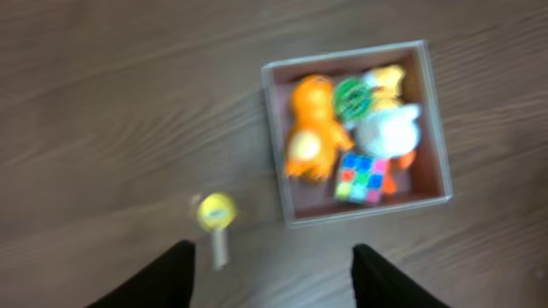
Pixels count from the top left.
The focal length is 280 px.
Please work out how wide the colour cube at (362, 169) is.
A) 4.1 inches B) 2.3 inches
B
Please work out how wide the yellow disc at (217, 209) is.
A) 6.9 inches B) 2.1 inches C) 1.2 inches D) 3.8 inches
B
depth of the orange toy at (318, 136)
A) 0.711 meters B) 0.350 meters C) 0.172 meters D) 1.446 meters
B
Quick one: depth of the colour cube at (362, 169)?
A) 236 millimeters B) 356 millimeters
B
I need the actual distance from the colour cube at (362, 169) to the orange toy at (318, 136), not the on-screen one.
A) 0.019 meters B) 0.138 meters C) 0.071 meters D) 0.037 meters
C
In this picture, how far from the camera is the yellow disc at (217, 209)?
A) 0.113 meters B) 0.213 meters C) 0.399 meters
C
